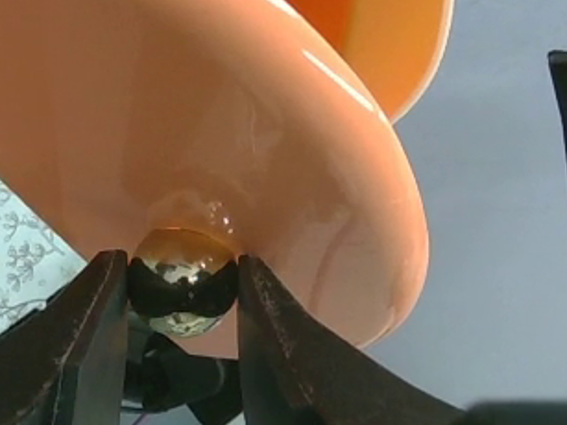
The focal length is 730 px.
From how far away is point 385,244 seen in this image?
0.133m

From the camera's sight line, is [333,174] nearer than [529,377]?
Yes

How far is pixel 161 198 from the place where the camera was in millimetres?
140

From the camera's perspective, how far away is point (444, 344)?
0.746 metres

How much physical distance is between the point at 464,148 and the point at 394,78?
0.466 metres

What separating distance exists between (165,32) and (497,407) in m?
0.076

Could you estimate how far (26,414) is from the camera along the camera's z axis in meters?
0.065

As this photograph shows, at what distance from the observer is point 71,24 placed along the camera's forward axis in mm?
101

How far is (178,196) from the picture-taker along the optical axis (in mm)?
138

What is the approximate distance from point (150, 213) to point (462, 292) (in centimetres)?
61.2

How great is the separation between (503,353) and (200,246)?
25.10 inches

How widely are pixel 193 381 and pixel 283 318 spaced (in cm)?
34.6

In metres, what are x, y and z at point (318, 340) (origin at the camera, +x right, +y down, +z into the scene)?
(0.004, 0.017, 0.099)

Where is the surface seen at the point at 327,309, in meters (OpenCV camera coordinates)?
(0.009, 0.021, 0.162)

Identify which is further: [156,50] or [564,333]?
[564,333]

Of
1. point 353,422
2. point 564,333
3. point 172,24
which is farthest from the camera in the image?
point 564,333

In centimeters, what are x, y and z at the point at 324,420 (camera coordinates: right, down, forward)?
(0.4, 1.9, 6.8)

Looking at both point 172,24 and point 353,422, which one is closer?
point 353,422

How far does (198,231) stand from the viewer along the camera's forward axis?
0.148m

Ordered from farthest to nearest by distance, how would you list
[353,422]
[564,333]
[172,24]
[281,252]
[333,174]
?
[564,333] → [281,252] → [333,174] → [172,24] → [353,422]

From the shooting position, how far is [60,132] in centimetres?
12.8

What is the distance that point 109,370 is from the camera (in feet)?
0.365

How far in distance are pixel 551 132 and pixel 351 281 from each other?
1.802 feet
